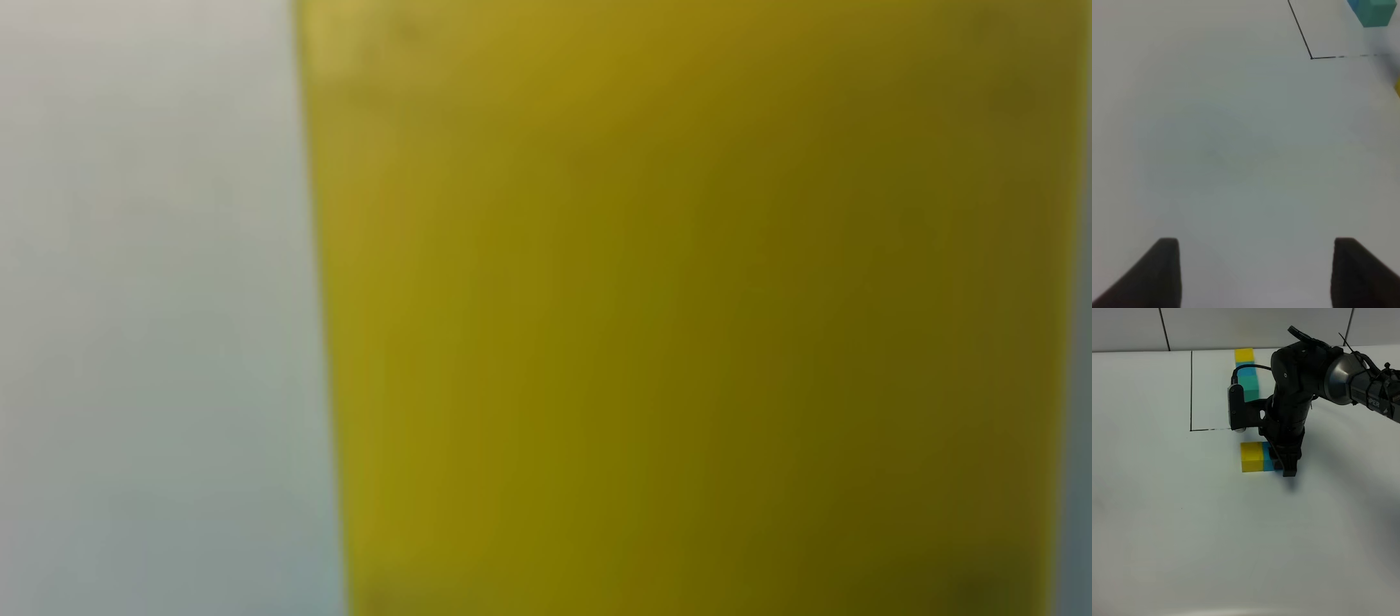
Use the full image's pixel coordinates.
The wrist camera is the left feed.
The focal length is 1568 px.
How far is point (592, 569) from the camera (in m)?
0.095
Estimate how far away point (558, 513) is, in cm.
9.4
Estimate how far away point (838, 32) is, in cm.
8.7
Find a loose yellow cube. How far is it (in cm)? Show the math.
Position in the image: (696, 323)
Edge pixels: (328, 339), (1068, 314)
Apparent span = √((1068 − 328)² + (339 − 314)²) = 740 px
True span ≈ 4.3 cm
Distance from the camera = focal length × true span / apparent span = 1568 × 4.3 / 740 = 9.1 cm
